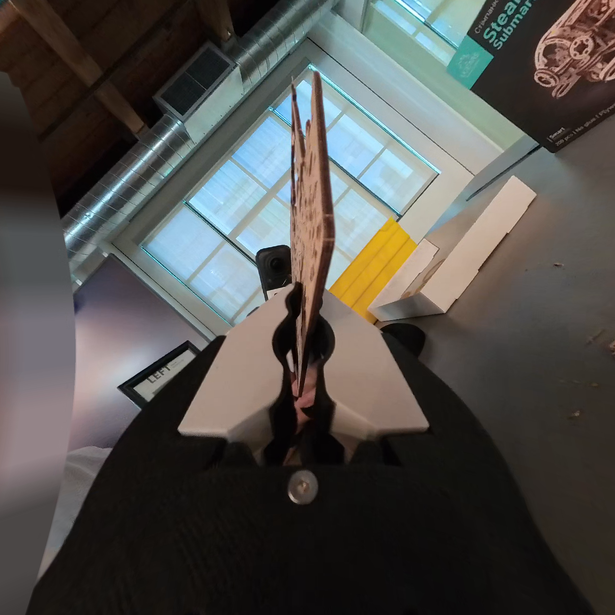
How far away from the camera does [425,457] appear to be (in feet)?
0.192

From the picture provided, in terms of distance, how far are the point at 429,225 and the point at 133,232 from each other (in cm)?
339.8

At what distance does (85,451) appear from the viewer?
314 mm

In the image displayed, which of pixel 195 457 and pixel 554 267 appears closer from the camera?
pixel 195 457

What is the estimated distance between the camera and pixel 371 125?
10.448 feet

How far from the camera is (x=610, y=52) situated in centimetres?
23.1

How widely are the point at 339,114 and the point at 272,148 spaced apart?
0.938 meters

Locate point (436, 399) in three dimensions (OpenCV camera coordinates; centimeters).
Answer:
(3.6, 2.6, 7.2)

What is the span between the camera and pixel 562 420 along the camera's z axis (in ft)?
0.333

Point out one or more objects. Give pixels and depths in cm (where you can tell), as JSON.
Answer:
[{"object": "dark kit box", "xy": [549, 66], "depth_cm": 26.2}, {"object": "sheets", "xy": [311, 199]}, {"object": "white box", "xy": [466, 259], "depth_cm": 26.0}, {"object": "table", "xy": [565, 332], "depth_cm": 12.8}]

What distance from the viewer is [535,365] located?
129 millimetres

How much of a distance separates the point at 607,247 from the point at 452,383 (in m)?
0.114

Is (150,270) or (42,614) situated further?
(150,270)

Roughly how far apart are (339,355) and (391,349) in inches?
0.72

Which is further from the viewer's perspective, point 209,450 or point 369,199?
point 369,199

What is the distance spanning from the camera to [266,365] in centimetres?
8.3

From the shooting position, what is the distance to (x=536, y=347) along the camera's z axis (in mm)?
137

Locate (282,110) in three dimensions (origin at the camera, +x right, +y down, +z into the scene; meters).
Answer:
(-0.310, -2.435, 3.182)
